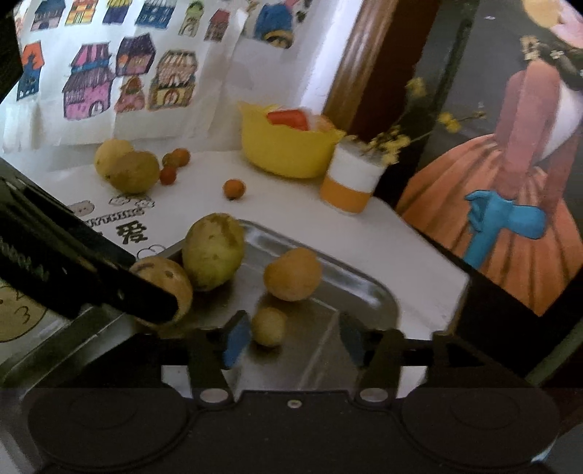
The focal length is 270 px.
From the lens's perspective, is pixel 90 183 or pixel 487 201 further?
pixel 487 201

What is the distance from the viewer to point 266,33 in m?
0.388

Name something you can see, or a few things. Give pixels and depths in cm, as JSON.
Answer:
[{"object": "striped fruit", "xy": [171, 280], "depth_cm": 15.8}, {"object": "small yellow fruit", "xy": [268, 326], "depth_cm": 17.6}, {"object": "tray", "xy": [379, 291], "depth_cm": 25.4}]

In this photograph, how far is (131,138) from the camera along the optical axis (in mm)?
342

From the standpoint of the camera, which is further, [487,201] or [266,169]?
[487,201]

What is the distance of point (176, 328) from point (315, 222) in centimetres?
24.3

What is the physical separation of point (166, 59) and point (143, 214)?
9.80 inches

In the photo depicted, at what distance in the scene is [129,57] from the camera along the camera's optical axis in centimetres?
25.1

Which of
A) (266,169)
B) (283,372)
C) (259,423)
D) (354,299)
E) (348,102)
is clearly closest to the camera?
(259,423)

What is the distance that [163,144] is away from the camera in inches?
15.70

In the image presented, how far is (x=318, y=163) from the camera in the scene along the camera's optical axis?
1.436 feet

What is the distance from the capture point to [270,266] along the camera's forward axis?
0.712 feet

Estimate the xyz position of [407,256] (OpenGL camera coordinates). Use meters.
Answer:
(0.164, -0.007, -0.374)

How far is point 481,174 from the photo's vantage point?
56.3cm

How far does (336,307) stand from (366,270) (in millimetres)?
94

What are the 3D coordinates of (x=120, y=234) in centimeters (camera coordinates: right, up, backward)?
(-17.3, 1.7, -23.2)

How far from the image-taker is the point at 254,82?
17.79 inches

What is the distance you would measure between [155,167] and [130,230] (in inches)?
3.60
